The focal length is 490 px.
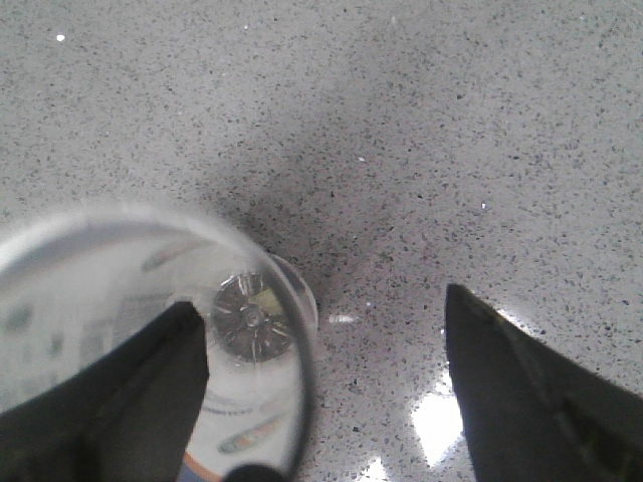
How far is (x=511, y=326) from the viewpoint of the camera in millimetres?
95

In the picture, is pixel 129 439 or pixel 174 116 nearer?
pixel 129 439

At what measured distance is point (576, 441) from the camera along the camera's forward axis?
6.9cm

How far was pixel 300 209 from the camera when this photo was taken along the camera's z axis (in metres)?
0.308

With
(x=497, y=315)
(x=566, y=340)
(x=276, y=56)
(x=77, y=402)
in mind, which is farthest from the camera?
(x=276, y=56)

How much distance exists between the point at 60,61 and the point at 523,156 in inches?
12.51

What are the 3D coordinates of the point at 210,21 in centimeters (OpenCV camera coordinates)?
(-7.6, -13.4, 33.8)

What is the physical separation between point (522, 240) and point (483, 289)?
0.036m

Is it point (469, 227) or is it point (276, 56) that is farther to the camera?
point (276, 56)

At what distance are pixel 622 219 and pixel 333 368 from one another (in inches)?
7.28

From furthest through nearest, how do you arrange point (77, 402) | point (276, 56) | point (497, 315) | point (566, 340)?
point (276, 56) > point (566, 340) > point (497, 315) > point (77, 402)

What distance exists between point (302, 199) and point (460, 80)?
122 mm

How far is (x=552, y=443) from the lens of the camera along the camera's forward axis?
0.075 meters

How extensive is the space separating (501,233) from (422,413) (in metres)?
0.112

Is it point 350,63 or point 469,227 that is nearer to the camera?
point 469,227

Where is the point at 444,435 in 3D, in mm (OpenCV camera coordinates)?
(68, 120, 275)

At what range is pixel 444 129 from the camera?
0.993 feet

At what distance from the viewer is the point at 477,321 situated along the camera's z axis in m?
0.103

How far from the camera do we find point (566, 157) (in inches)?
11.41

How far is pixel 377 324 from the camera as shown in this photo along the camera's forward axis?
0.290 meters

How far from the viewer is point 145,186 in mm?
326

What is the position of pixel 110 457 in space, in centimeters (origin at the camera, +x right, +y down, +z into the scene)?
(-3.1, 3.5, 7.3)

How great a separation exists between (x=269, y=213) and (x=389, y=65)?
12.1 centimetres
